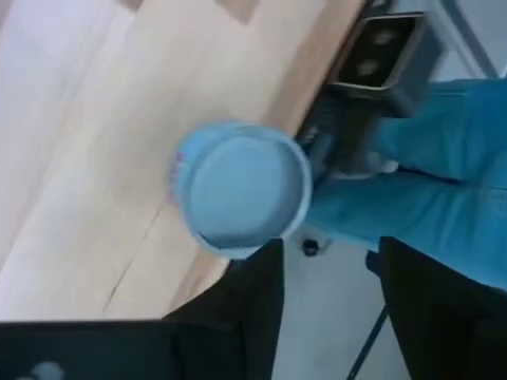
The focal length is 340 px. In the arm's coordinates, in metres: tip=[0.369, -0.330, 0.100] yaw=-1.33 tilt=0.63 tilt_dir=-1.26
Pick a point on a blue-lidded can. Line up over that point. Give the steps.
Blue-lidded can: pixel (241, 190)
Going straight down, the gripper lands at: (239, 199)
Gap right in the image ~ 0.001 m
Gap up in the image ~ 0.004 m
Image right, in the arm's axes = (cos(yaw), sin(yaw)) = (cos(-1.33), sin(-1.33)) = (0.238, -0.971)
Image up, in the arm's axes = (-sin(yaw), cos(yaw)) = (0.971, 0.238)
Move = gap right * image right + gap up * image up = 0.001 * (0.238, -0.971) + 0.004 * (0.971, 0.238) = (0.004, 0.000) m
Goal = tip + move = (0.369, -0.330) + (0.004, 0.000) = (0.373, -0.330) m
Length of the move = sqrt(0.004**2 + 0.000**2) = 0.004 m
Already lined up (within 0.02 m)? 0.004 < 0.02, so yes
